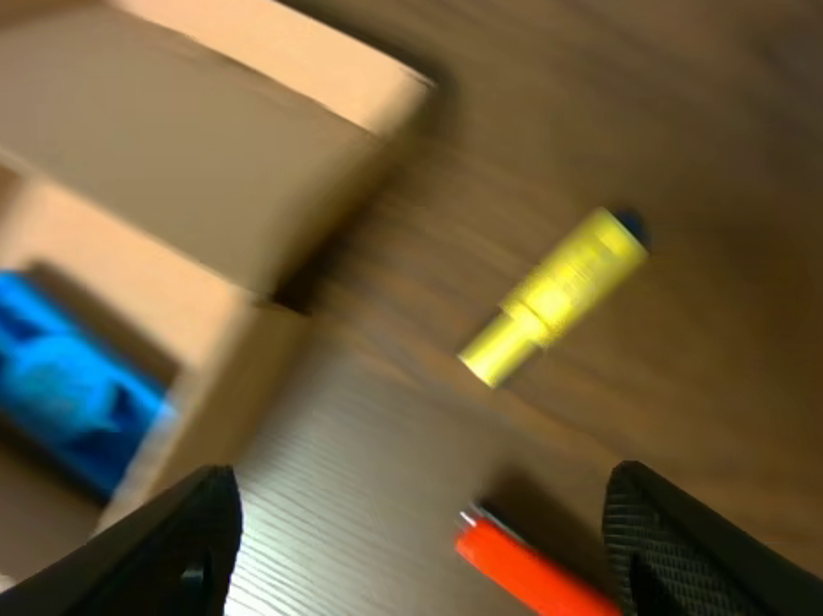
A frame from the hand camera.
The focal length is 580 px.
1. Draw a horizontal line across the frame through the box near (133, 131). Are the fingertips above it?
no
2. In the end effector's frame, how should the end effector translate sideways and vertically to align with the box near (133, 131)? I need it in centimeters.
left by 12.8 centimeters; up by 3.3 centimeters
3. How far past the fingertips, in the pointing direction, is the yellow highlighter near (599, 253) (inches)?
8.1 inches
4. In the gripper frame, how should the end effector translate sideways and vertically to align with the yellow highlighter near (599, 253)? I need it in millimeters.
right by 91 millimeters; down by 31 millimeters
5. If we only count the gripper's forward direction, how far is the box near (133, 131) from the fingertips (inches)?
7.3 inches
